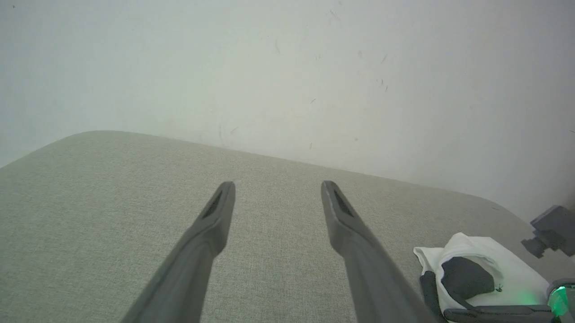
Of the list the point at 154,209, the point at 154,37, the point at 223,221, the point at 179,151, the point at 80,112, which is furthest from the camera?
the point at 80,112

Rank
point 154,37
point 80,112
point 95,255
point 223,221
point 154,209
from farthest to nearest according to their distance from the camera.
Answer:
point 80,112, point 154,37, point 154,209, point 95,255, point 223,221

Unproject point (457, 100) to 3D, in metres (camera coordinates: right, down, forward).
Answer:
(0.469, -0.152, 0.594)

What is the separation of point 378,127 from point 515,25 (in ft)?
1.312

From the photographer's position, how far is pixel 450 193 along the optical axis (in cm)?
46.3

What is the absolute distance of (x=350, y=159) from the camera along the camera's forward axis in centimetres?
67.8

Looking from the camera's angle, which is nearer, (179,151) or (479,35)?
(179,151)

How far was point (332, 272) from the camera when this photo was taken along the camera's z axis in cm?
24.4

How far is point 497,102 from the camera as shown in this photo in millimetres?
597

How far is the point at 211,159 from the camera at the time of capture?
42.4cm

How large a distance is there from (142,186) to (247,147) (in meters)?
0.360

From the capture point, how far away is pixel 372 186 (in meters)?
0.422

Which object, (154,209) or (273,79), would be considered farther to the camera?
(273,79)

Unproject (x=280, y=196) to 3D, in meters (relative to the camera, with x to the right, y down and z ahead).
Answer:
(-0.010, 0.065, 0.347)

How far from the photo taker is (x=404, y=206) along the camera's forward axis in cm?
37.6

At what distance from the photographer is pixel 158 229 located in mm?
255

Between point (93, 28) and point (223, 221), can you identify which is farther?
point (93, 28)

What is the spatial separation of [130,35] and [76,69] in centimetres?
18.5

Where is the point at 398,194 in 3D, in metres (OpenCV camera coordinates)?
(0.208, 0.074, 0.411)

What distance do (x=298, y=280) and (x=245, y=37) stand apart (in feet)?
1.672

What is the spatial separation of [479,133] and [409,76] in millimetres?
305

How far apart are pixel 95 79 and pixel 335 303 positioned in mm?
729

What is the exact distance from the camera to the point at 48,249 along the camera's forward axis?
8.28 inches
